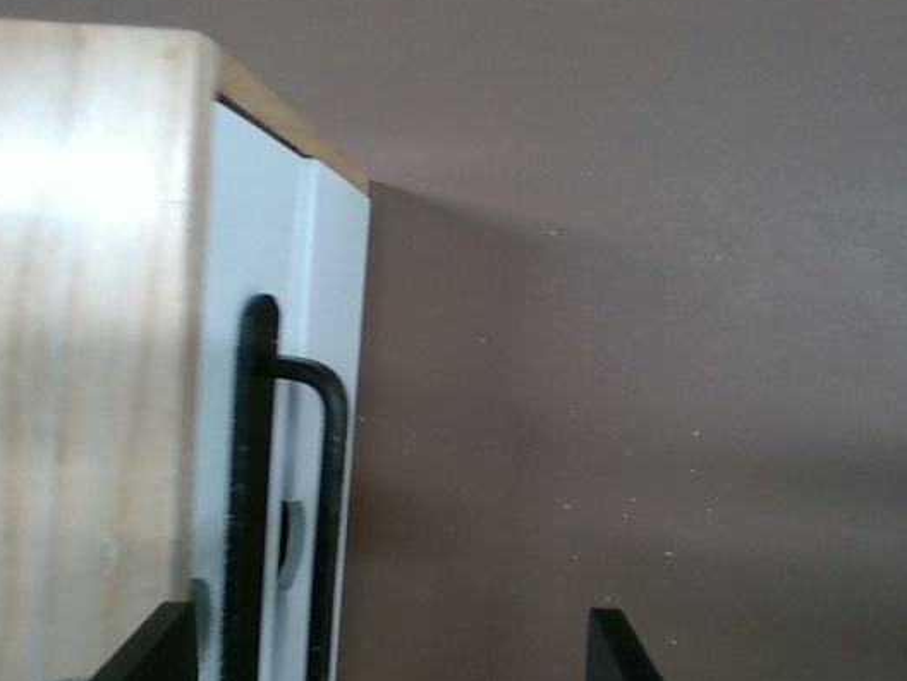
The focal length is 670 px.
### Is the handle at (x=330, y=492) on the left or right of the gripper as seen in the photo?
Going by the photo, left.

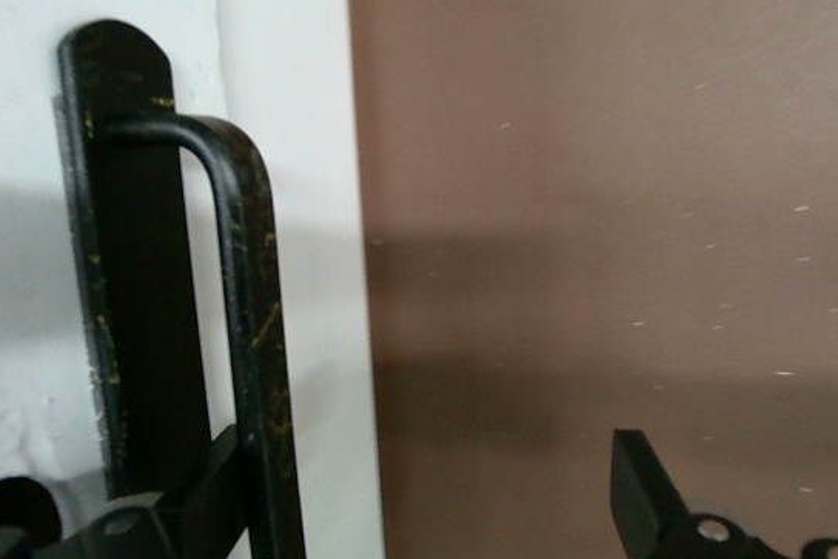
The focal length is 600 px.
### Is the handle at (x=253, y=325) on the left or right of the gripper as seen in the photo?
Going by the photo, left.

